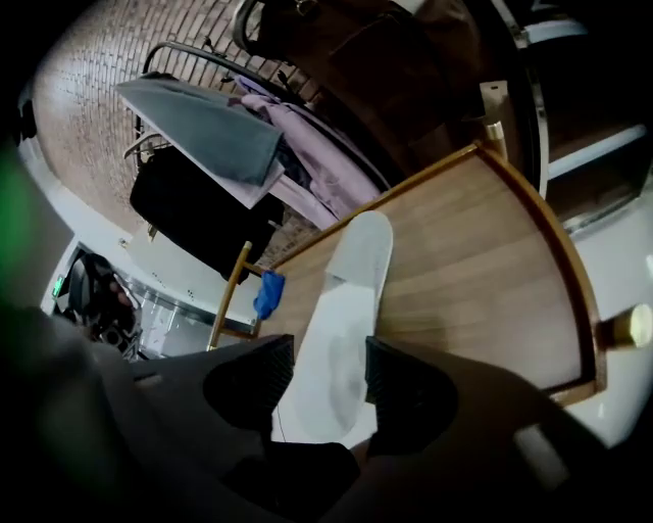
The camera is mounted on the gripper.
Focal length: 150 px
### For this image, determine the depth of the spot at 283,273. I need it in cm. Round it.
49 centimetres or so.

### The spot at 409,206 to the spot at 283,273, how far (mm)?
roughly 404 millimetres

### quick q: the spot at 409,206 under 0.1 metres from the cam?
No

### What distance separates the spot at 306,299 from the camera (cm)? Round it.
It's roughly 32 centimetres from the lens.

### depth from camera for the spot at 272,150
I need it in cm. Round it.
I'd estimate 22 centimetres.

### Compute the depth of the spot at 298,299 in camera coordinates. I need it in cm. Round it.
Roughly 35 centimetres from the viewpoint.

